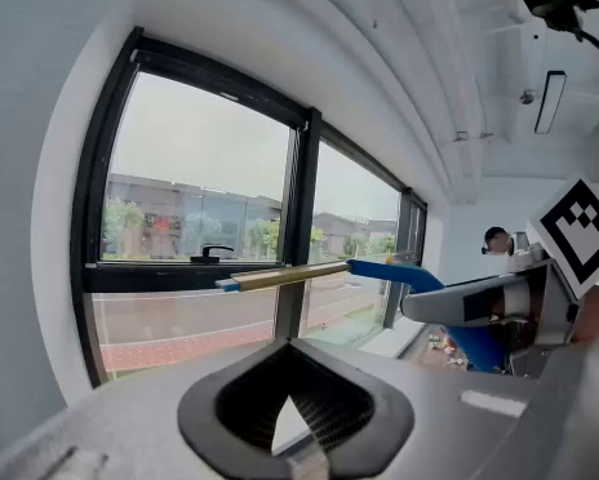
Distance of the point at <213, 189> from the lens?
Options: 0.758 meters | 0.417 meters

0.758 meters

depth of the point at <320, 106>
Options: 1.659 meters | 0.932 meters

0.932 meters

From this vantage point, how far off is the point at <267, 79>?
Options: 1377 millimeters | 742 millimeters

742 millimeters

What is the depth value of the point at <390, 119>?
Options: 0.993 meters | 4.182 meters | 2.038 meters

0.993 meters

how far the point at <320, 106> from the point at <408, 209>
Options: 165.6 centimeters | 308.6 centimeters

165.6 centimeters

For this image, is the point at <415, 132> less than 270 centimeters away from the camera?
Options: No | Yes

Yes

